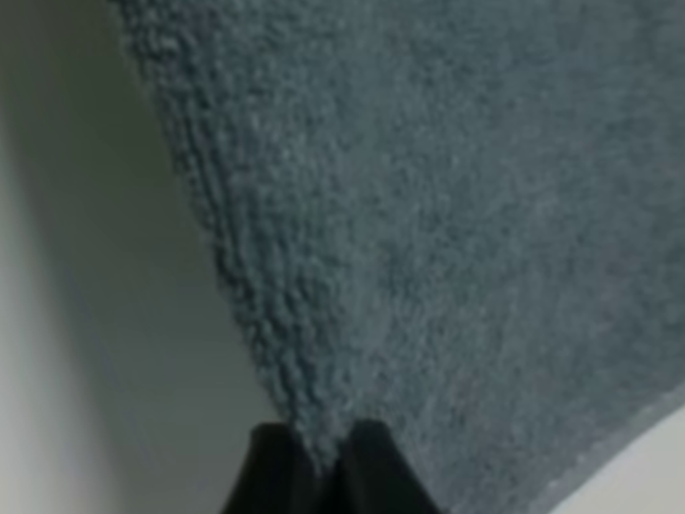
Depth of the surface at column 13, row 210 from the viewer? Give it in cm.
18.7

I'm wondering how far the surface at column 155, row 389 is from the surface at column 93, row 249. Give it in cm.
3.2

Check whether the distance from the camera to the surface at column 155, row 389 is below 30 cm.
yep

